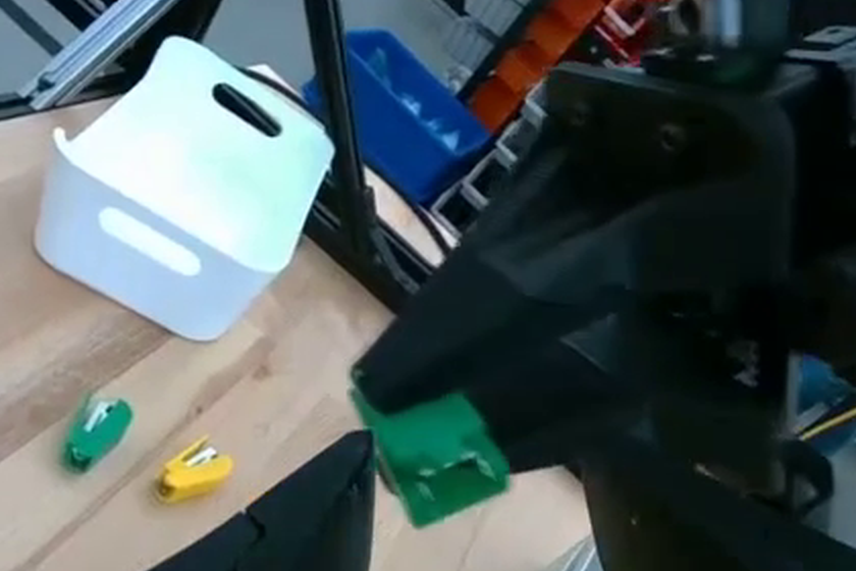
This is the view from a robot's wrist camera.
would the white bin @ [178, 186] be more than 310mm across
Options: No | Yes
No
I'd like the distance from the camera to the white bin @ [178, 186].
Options: 482mm | 338mm
482mm
